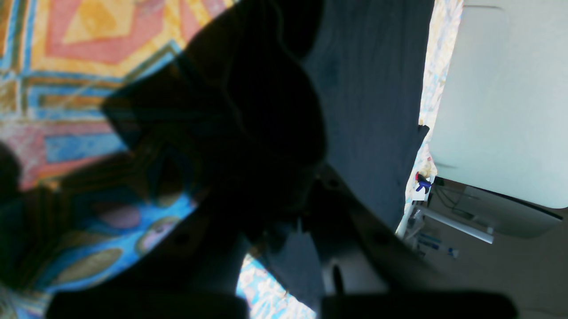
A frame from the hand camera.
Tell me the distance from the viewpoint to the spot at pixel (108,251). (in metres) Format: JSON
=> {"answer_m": 0.08}
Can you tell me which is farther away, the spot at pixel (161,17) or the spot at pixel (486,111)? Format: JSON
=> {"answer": "spot at pixel (486,111)"}
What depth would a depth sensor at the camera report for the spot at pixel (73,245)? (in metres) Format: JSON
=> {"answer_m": 0.07}
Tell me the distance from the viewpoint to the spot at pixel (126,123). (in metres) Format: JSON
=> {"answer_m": 0.07}
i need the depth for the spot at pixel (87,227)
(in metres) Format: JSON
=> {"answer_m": 0.07}
